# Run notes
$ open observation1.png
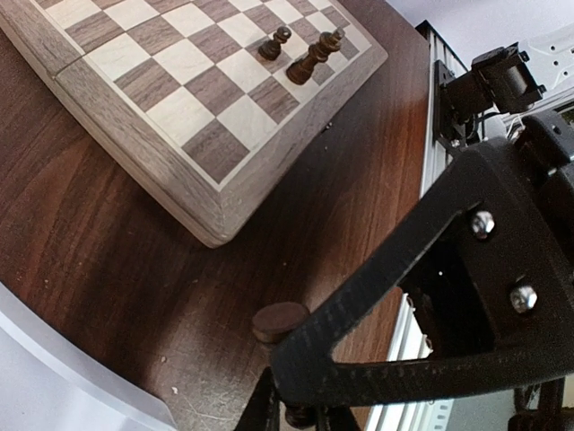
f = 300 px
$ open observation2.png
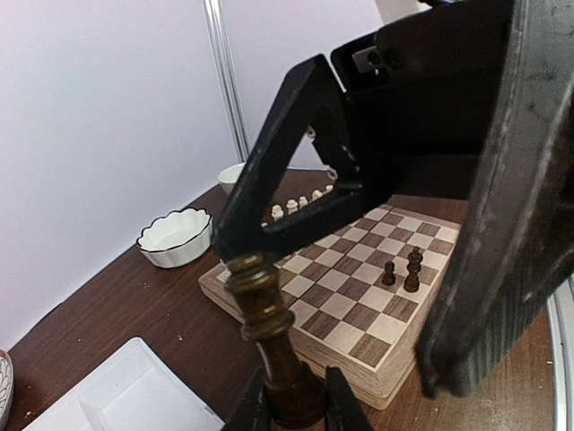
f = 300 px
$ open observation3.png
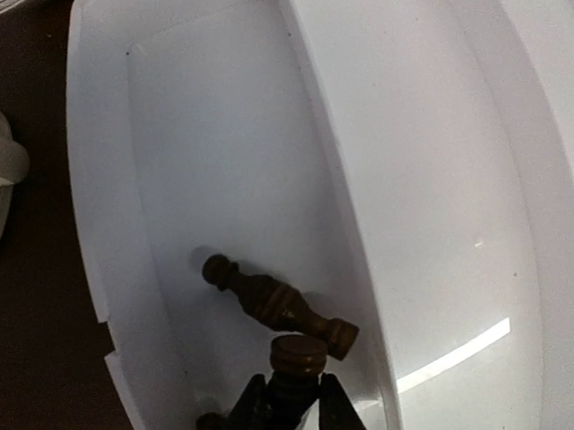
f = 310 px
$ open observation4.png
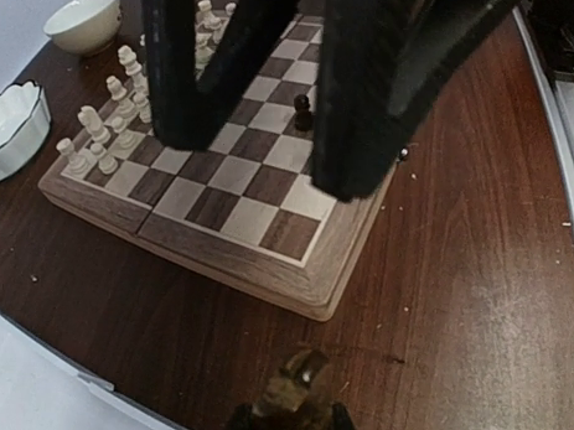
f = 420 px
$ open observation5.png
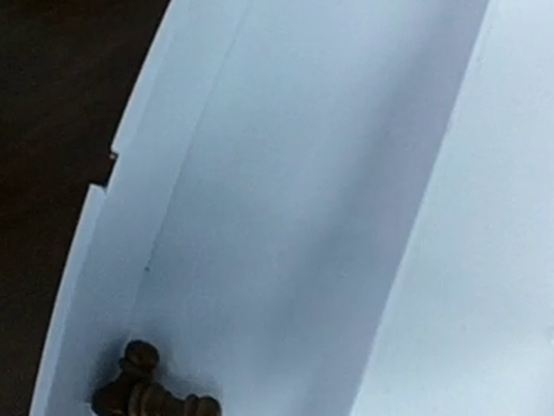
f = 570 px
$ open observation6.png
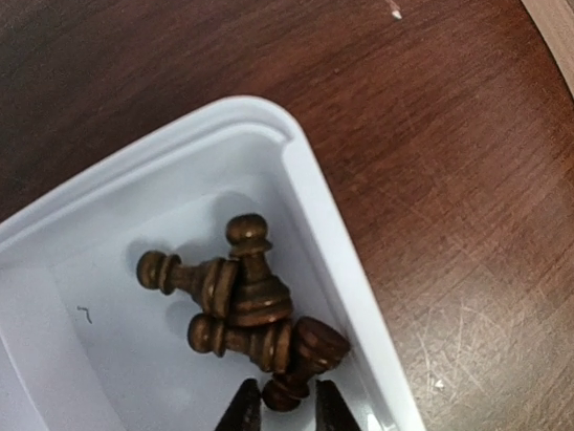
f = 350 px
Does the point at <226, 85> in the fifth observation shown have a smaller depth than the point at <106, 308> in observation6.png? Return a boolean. False
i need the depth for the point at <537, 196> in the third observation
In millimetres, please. 101 millimetres.
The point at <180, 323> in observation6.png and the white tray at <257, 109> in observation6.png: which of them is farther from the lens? The point at <180, 323> in observation6.png.
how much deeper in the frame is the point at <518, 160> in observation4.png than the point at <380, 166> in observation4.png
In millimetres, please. 216 millimetres.
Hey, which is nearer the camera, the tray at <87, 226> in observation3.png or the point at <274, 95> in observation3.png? The tray at <87, 226> in observation3.png.
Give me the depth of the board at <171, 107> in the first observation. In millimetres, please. 154 millimetres.
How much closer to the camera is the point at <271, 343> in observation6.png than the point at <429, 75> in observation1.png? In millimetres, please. 313 millimetres.
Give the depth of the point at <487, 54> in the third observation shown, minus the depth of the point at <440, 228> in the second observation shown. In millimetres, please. -292 millimetres.
